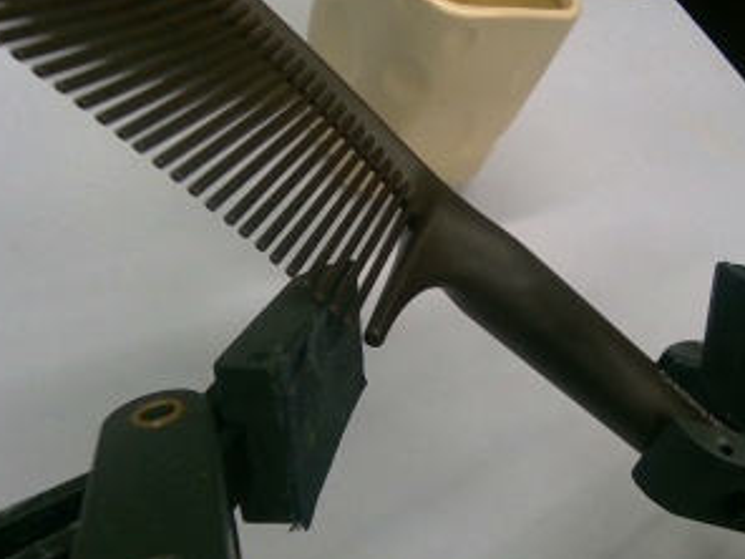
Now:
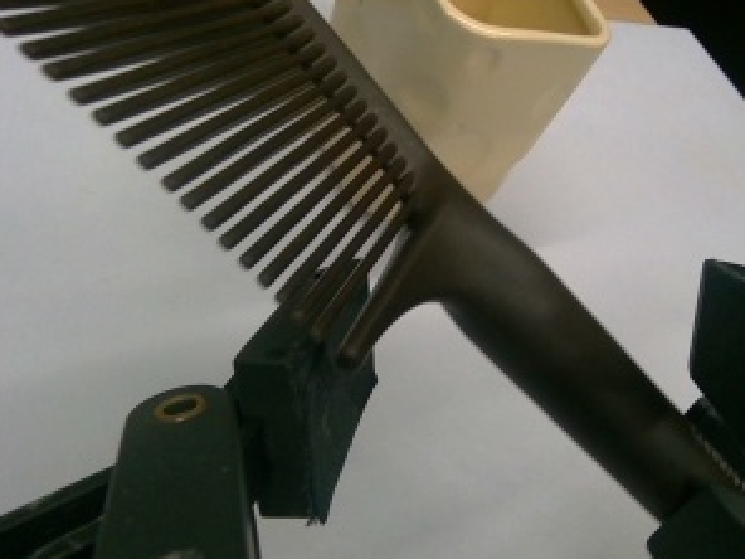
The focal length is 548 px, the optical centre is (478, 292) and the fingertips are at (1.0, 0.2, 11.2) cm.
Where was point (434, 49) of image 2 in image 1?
[412, 30]
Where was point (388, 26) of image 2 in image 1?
[368, 11]
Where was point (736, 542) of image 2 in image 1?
[699, 463]
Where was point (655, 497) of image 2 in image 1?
[634, 433]
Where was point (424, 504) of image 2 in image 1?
[427, 462]
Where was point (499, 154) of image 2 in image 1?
[482, 130]
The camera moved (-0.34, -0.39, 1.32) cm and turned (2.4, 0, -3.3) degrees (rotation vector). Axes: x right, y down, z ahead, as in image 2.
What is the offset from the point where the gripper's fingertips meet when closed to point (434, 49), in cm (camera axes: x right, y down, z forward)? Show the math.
Match in image 1: (412, 30)
Lens distortion: small
With the camera's turn undone = (412, 30) rotated by (-2.4, 0, 3.3) degrees = (427, 54)
Disparity in x = 427 - 434 = -7 px, too small to triangulate
Depth ≈ 17.6 cm
Right of the camera = (x - centre x) × depth / focal length = (434 - 478) × 17.6 / 548 = -1.4 cm
Down from the camera = (y - centre y) × depth / focal length = (49 - 292) × 17.6 / 548 = -7.8 cm
From the fingertips = (right, down, depth) - fingertips = (-1.4, -7.8, 17.6) - (1.0, 0.2, 11.2) = (-2.4, -8.0, 6.4) cm
Between the fingers? no
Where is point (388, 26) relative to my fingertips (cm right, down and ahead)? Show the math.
Match in image 1: (368, 11)
Lens distortion: small
With the camera's turn undone = (368, 11) rotated by (-2.4, 0, 3.3) degrees = (386, 34)
Disparity in y = 34 - 26 = 8 px, too small to triangulate
Depth ≈ 18.8 cm
Right of the camera = (x - centre x) × depth / focal length = (388 - 478) × 18.8 / 548 = -3.1 cm
Down from the camera = (y - centre y) × depth / focal length = (26 - 292) × 18.8 / 548 = -9.1 cm
From the fingertips = (right, down, depth) - fingertips = (-3.1, -9.1, 18.8) - (1.0, 0.2, 11.2) = (-4.1, -9.3, 7.6) cm
Between the fingers? no
